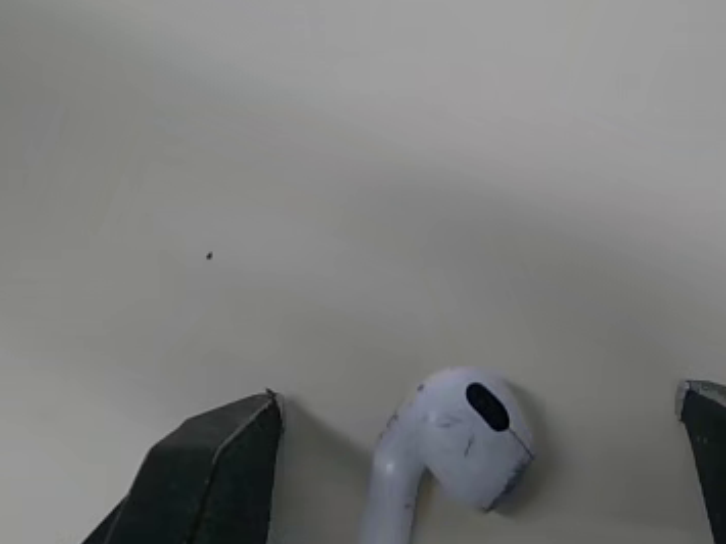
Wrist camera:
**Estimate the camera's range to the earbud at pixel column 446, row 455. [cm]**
10.0 centimetres

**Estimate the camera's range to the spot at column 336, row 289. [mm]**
115 millimetres

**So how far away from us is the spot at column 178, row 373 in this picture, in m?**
0.114 metres

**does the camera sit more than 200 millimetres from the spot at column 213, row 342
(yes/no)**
No

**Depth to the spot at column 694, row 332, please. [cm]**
10.7 centimetres

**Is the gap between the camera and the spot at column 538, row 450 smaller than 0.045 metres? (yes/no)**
No

